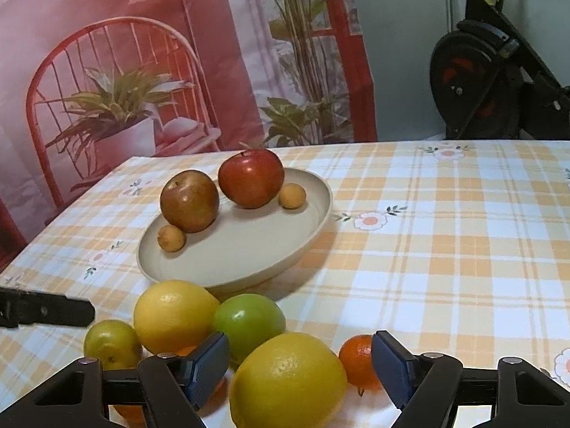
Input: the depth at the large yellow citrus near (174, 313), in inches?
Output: 8.8 in.
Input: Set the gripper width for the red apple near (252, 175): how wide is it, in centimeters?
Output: 6.7 cm.
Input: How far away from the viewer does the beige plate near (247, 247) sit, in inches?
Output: 13.2 in.
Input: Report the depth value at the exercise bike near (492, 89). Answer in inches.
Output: 41.2 in.
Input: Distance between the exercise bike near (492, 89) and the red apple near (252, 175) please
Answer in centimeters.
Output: 111.4 cm.
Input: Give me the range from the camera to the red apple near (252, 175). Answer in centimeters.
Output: 35.6 cm.
